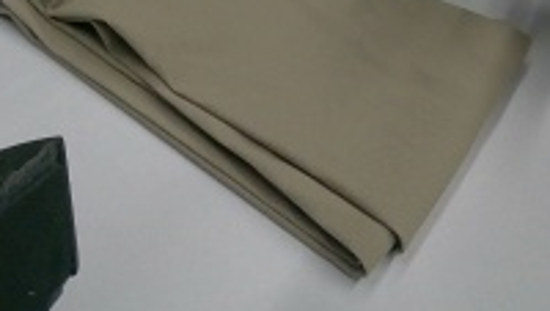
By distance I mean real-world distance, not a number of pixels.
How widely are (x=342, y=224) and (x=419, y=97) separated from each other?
9.4 centimetres

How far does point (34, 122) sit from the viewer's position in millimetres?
254

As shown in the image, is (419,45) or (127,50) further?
(419,45)

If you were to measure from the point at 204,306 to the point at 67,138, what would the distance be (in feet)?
0.308

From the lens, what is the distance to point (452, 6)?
35.0 cm

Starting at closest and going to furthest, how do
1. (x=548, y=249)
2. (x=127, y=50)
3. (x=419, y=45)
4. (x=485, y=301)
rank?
(x=485, y=301)
(x=548, y=249)
(x=127, y=50)
(x=419, y=45)

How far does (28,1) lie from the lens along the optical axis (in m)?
0.294

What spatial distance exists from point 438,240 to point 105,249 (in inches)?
5.16

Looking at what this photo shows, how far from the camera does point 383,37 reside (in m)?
0.321

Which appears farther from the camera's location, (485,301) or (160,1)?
(160,1)

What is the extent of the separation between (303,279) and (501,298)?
0.260ft

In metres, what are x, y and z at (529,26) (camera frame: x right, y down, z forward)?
(0.167, -0.085, 0.376)

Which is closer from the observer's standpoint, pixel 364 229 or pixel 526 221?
pixel 364 229

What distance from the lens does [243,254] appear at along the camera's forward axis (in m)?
0.228

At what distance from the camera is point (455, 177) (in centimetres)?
27.4

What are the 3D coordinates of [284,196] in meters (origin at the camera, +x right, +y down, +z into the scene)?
(0.004, 0.017, 0.248)

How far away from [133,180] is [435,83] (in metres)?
0.159

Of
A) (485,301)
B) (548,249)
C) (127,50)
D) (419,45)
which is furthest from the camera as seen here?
(419,45)

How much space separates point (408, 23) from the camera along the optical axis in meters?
0.334

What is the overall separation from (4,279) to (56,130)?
194 mm

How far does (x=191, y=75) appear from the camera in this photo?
27.1 cm

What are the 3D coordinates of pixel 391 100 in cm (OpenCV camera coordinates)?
(5.7, -2.7, 28.8)

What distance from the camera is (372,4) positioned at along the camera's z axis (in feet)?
1.112
